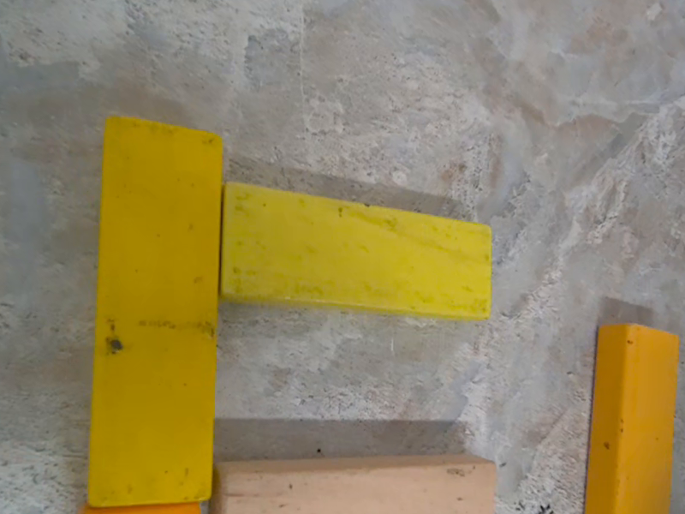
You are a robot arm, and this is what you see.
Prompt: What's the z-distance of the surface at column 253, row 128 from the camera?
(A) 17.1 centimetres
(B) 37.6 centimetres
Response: (A)

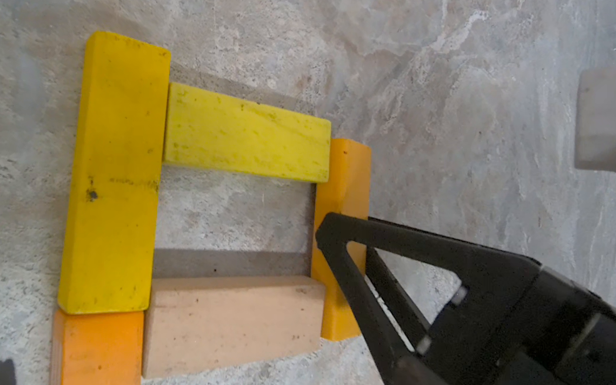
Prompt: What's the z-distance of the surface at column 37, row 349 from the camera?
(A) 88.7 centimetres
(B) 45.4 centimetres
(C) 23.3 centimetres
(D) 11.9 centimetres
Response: (D)

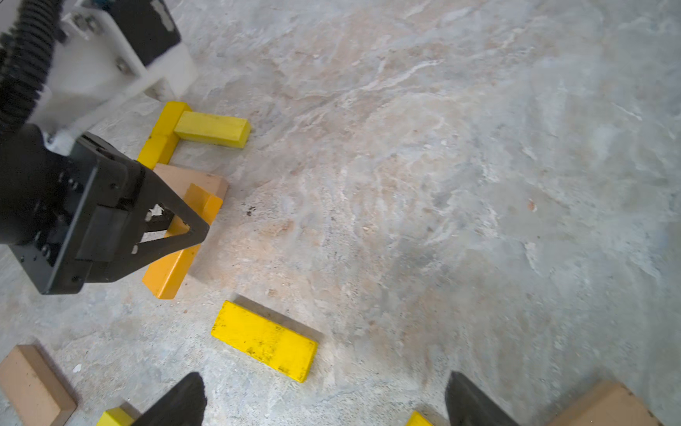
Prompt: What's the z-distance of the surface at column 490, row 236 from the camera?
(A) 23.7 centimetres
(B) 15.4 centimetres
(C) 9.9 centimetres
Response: (A)

